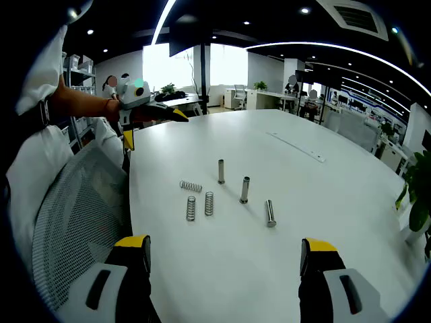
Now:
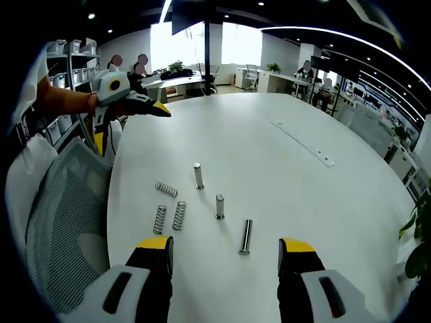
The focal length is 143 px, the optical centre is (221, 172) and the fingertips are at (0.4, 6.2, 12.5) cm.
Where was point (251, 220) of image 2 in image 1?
[270, 200]
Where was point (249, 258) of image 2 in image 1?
[276, 230]
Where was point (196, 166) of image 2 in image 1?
[220, 159]
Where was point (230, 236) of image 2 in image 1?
[255, 216]
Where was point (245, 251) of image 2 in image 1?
[272, 221]
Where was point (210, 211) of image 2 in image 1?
[234, 198]
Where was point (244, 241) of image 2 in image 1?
[269, 214]
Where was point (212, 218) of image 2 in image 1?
[237, 203]
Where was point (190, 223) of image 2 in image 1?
[218, 209]
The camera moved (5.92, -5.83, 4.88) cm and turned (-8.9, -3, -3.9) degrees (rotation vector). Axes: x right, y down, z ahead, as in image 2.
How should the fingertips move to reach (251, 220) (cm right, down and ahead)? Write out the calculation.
Match in image 1: (270, 200)
Lens distortion: small
Without the rotation = (270, 200) rotated by (8.9, 3, 3.9) degrees = (276, 181)
Parallax in y = 181 − 220 = -39 px
Pixels from centre = 181 − 172 = 9 px
Depth = (focal length × move down − pixels from centre × move ahead) / parallax = (143 × (-5.83) − 9 × 4.88) / (-39) = (-833.69 − 43.92) / (-39) = -877.61 / (-39) = 22.5 cm
Right of the camera ≈ 4.9 cm
Down from the camera ≈ 8.0 cm
From the fingertips = (right, down, depth) − fingertips = (4.9, 8.0, 22.5) − (0.4, 6.2, 12.5) = (4.5, 1.8, 10.0) cm
Between the fingers? no
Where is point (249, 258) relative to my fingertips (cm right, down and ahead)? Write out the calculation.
Match in image 1: (276, 230)
Lens distortion: too large to triangulate
Depth ≈ 18.7 cm
Right of the camera ≈ 4.2 cm
Down from the camera ≈ 13.2 cm
From the fingertips = (right, down, depth) − fingertips = (4.2, 13.2, 18.7) − (0.4, 6.2, 12.5) = (3.8, 7.0, 6.2) cm
Between the fingers? no
